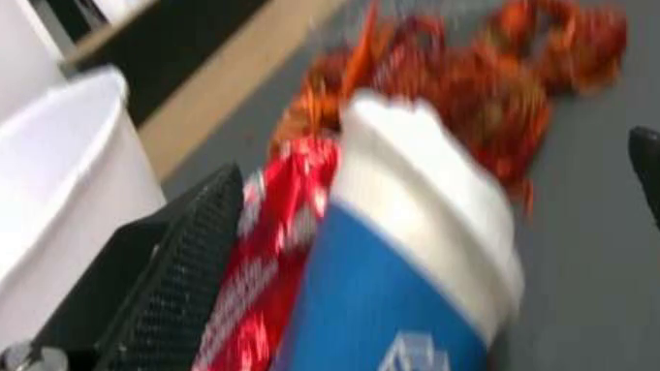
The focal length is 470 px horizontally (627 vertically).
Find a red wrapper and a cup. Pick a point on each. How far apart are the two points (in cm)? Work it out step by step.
Red wrapper: pixel (288, 195), depth ≈ 19.8 cm
Cup: pixel (411, 287), depth ≈ 14.3 cm
Difference in the image plane ≈ 5.2 cm
Depth difference = 19.8 − 14.3 = 5.5 cm
Distance = √(difference in the image plane² + depth difference²) = √(5.2² + 5.5²) = 7.6 cm
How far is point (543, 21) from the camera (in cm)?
30.1
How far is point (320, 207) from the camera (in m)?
0.198
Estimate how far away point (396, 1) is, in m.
0.411
